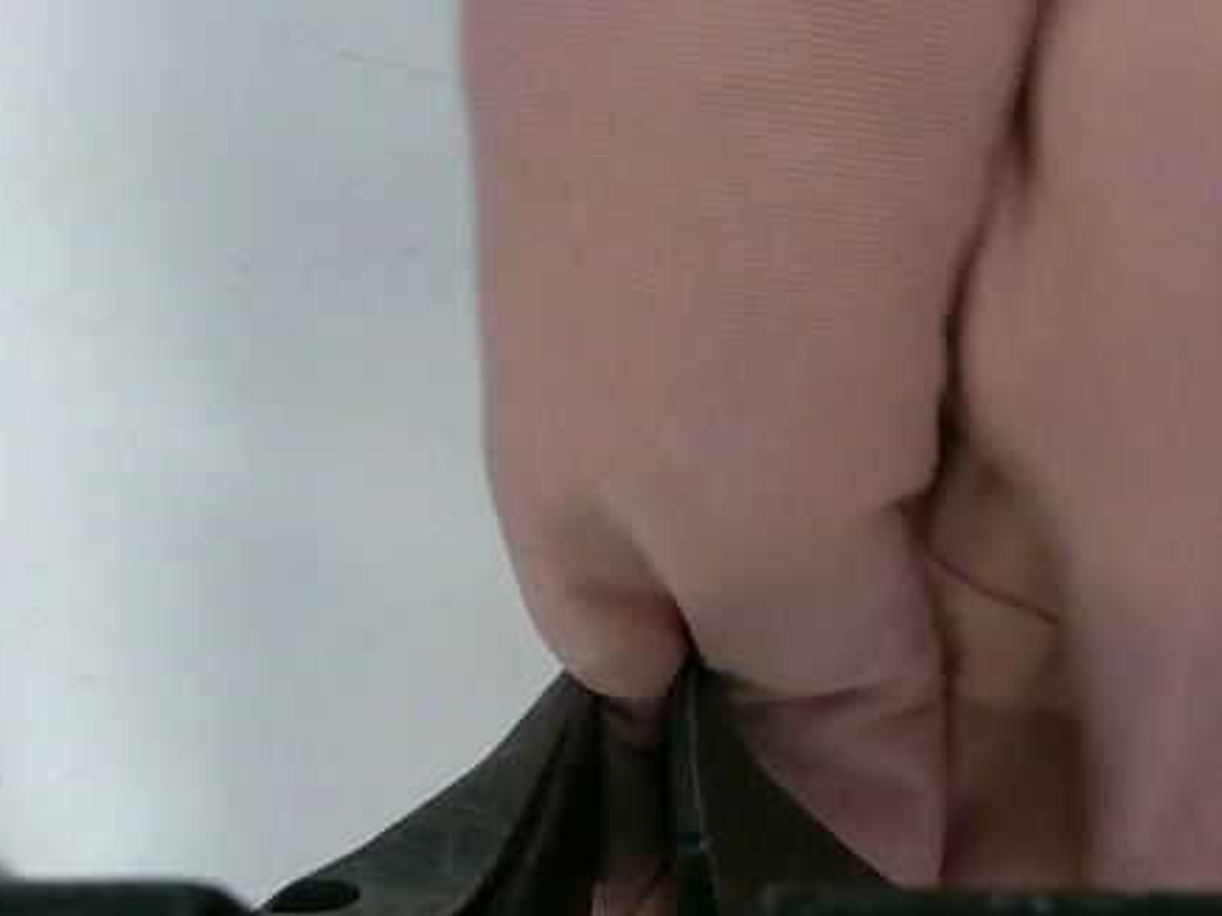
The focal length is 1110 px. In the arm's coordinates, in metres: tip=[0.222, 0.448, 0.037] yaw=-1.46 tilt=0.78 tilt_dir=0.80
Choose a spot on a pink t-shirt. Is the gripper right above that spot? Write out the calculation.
Pink t-shirt: at (740, 310)
Where the gripper would land: (720, 642)
Error right in the picture ~ 0.021 m
Error up in the picture ~ 0.052 m
Picture right, in the arm's axes = (cos(yaw), sin(yaw)) = (cos(-1.46), sin(-1.46)) = (0.111, -0.994)
Picture up, in the arm's axes = (-sin(yaw), cos(yaw)) = (0.994, 0.111)
Move = error right * picture right + error up * picture up = 0.021 * (0.111, -0.994) + 0.052 * (0.994, 0.111) = (0.054, -0.015) m
New position = tip + move = (0.222, 0.448) + (0.054, -0.015) = (0.276, 0.433) m
Length of the move = sqrt(0.054**2 + (-0.015)**2) = 0.056 m
Lined up (within 0.02 m)? 0.056 >= 0.02, so no
